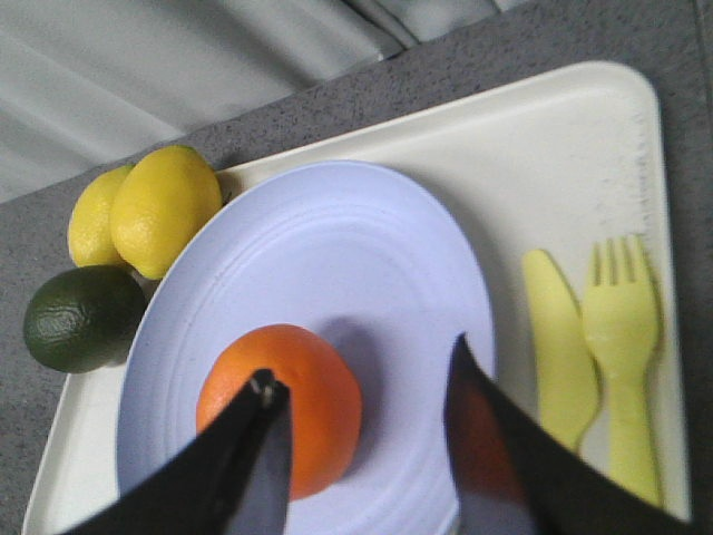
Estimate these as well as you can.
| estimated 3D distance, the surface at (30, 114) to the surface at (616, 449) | 0.483 m |
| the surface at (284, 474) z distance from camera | 0.107 m |
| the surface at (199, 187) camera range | 0.340 m |
